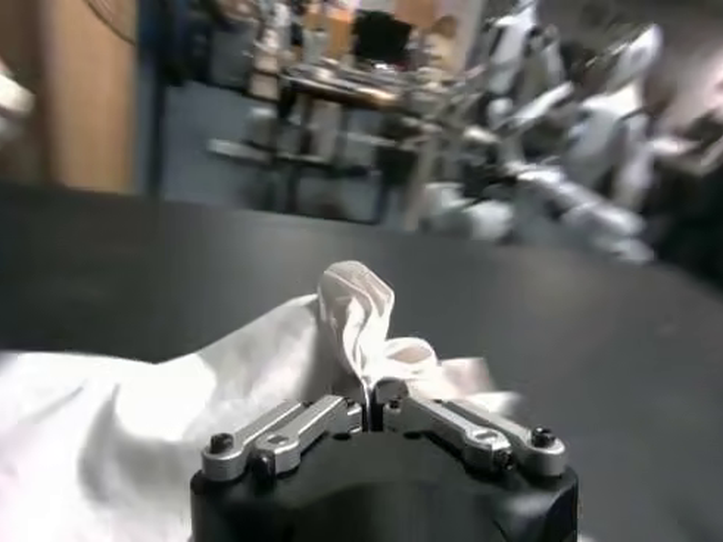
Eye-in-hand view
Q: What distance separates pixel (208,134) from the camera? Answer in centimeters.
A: Approximately 384.2 cm.
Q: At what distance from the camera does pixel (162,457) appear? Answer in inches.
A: About 10.1 in from the camera.
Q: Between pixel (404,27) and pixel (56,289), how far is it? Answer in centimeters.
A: About 393.9 cm.
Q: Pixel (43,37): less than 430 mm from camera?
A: no
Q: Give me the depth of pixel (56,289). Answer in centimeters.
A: I'd estimate 39.1 cm.
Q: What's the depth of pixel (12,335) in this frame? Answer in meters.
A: Maybe 0.335 m.
